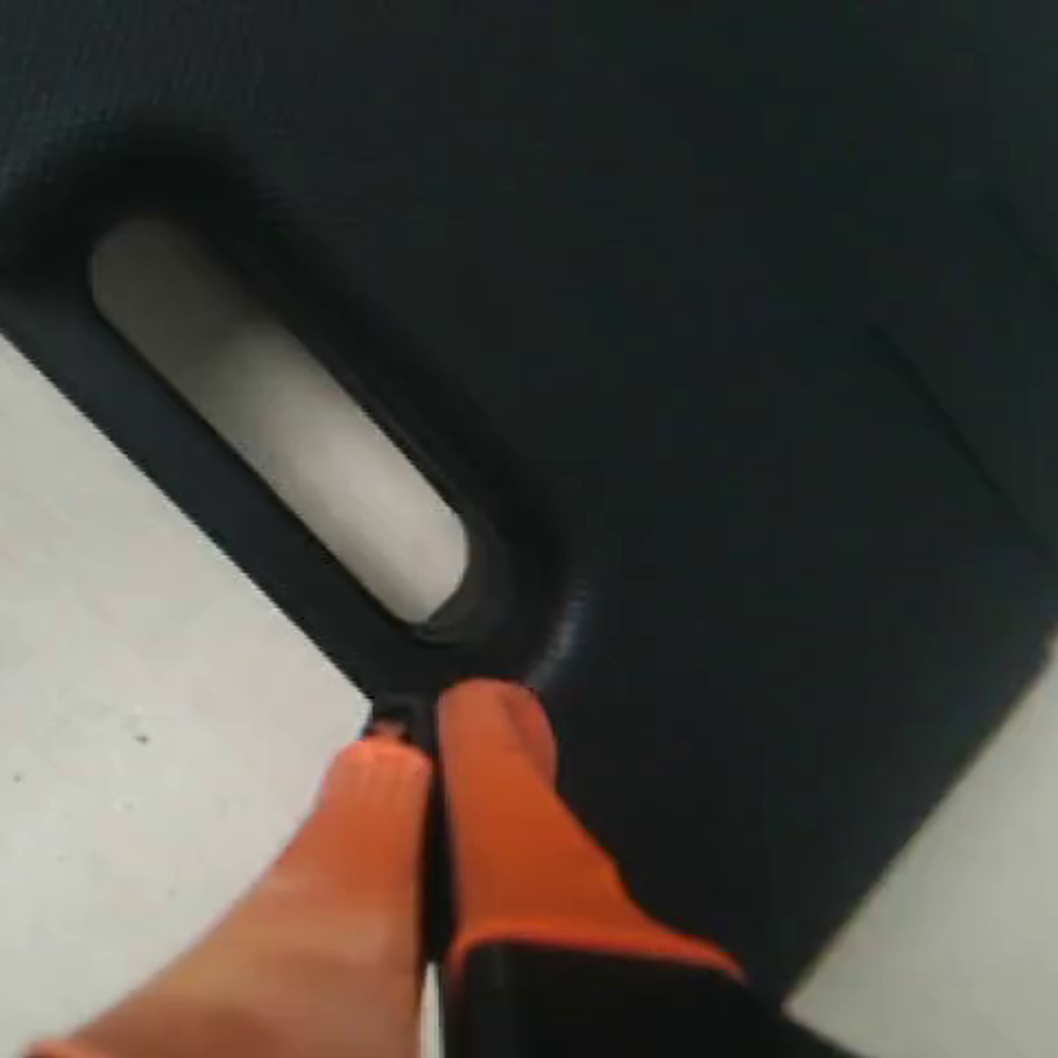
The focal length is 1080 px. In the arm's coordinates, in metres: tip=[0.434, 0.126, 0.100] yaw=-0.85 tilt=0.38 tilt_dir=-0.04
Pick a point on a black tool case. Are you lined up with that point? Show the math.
Black tool case: pixel (746, 307)
Going straight down, the gripper lands at: (318, 628)
Error right in the picture ≈ 0.078 m
Error up in the picture ≈ 0.059 m
Picture right, in the arm's axes = (cos(yaw), sin(yaw)) = (cos(-0.85), sin(-0.85)) = (0.660, -0.751)
Picture up, in the arm's axes = (-sin(yaw), cos(yaw)) = (0.751, 0.660)
Move = error right × picture right + error up × picture up = 0.078 × (0.660, -0.751) + 0.059 × (0.751, 0.660) = (0.096, -0.020) m
Target = tip + move = (0.434, 0.126) + (0.096, -0.020) = (0.530, 0.106) m
Length of the move = √(0.096² + (-0.020)²) = 0.098 m
Lined up (within 0.02 m)? 0.098 ≥ 0.02, so no
